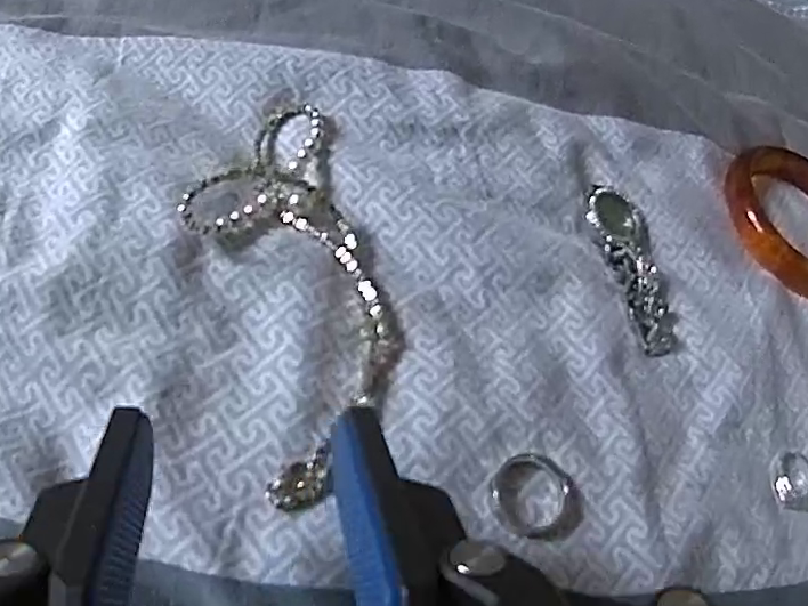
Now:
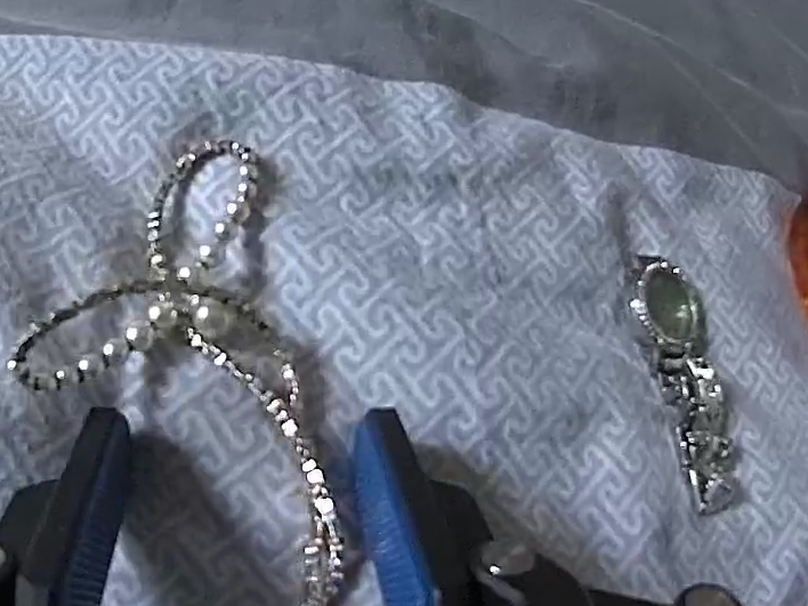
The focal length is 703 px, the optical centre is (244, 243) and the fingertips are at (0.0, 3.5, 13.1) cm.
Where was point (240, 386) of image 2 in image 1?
[318, 242]
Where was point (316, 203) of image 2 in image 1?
[363, 144]
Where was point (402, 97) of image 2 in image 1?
[420, 79]
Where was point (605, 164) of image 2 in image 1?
[568, 126]
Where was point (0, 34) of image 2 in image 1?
[138, 36]
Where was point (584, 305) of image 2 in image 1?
[552, 215]
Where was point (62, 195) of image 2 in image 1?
[194, 133]
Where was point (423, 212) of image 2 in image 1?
[436, 152]
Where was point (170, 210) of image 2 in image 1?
[265, 147]
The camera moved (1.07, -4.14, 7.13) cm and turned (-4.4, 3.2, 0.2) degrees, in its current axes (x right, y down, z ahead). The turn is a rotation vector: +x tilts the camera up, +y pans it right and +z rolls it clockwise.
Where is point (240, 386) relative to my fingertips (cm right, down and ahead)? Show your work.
In image 1: (318, 242)
Lens distortion: small
Corrected for the turn = (318, 242) rotated by (4.4, -3.2, -0.2) degrees = (279, 188)
Shift in y = 188 - 386 = -198 px
Pixels from centre = 188 - 243 = -55 px
Depth = (focal length * move down - pixels from centre * move ahead) / shift = (703 * (-4.14) - (-55) * 7.13) / (-198) = (-2910.42 - (-392.15)) / (-198) = -2518.27 / (-198) = 12.7 cm
Right of the camera = (x - centre x) * depth / focal length = (240 - 244) * 12.7 / 703 = -0.1 cm
Down from the camera = (y - centre y) * depth / focal length = (386 - 243) * 12.7 / 703 = 2.6 cm
From the fingertips = (right, down, depth) - fingertips = (-0.1, 2.6, 12.7) - (0.0, 3.5, 13.1) = (-0.1, -0.9, -0.4) cm
Between the fingers? yes
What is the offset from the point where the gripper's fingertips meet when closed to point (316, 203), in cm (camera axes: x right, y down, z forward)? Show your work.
In image 1: (363, 144)
Lens distortion: small
Corrected for the turn = (363, 144) rotated by (4.4, -3.2, -0.2) degrees = (324, 89)
Shift in y = 89 - 203 = -114 px
Pixels from centre = 89 - 243 = -154 px
Depth = (focal length * move down - pixels from centre * move ahead) / shift = (703 * (-4.14) - (-154) * 7.13) / (-114) = (-2910.42 - (-1098.02)) / (-114) = -1812.4 / (-114) = 15.9 cm
Right of the camera = (x - centre x) * depth / focal length = (316 - 244) * 15.9 / 703 = 1.6 cm
Down from the camera = (y - centre y) * depth / focal length = (203 - 243) * 15.9 / 703 = -0.9 cm
From the fingertips = (right, down, depth) - fingertips = (1.6, -0.9, 15.9) - (0.0, 3.5, 13.1) = (1.6, -4.4, 2.8) cm
Between the fingers? no
